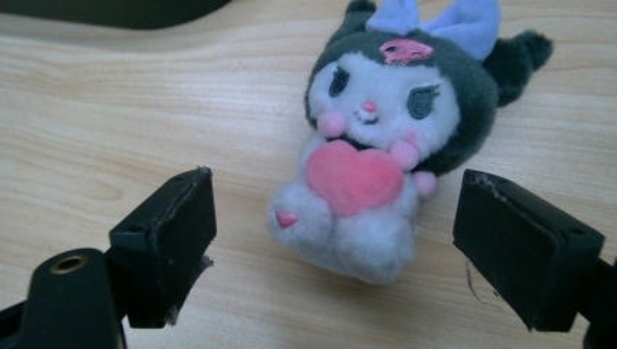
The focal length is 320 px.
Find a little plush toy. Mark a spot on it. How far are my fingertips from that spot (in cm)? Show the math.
Where the fingertips would meet: pixel (333, 192), depth: about 11.2 cm
Little plush toy: pixel (412, 82), depth: about 10.9 cm
Ahead = object depth - fingertip depth = 10.9 - 11.2 = -0.3 cm
Right of the fingertips: about 2.7 cm
Down from the fingertips: about -3.8 cm
Total distance = sqrt(ahead^2 + right^2 + down^2) = sqrt((-0.3)^2 + 2.7^2 + (-3.8)^2) = 4.7 cm
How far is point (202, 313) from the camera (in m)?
0.141
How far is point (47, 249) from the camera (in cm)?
15.5
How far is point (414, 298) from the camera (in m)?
0.135
